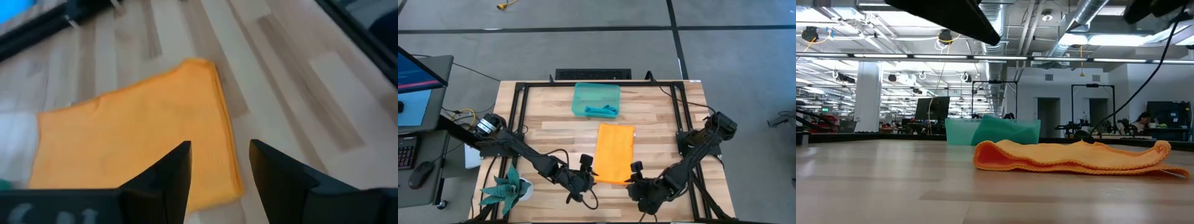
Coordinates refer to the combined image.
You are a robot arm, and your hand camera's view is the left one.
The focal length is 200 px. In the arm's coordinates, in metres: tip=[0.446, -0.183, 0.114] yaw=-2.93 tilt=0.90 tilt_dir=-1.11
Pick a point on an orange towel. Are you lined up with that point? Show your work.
Orange towel: at (130, 143)
Spot straight below the gripper: (244, 184)
Gap right in the image ≈ -0.144 m
Gap up in the image ≈ 0.060 m
Image right, in the arm's axes = (cos(yaw), sin(yaw)) = (cos(-2.93), sin(-2.93)) = (-0.978, -0.210)
Image up, in the arm's axes = (-sin(yaw), cos(yaw)) = (0.210, -0.978)
Move = gap right · image right + gap up · image up = -0.144 · (-0.978, -0.210) + 0.060 · (0.210, -0.978) = (0.153, -0.028) m
Target = tip + move = (0.446, -0.183) + (0.153, -0.028) = (0.599, -0.211) m
Distance to move = √(0.153² + (-0.028)²) = 0.156 m
Lined up (within 0.02 m)? 0.156 ≥ 0.02, so no
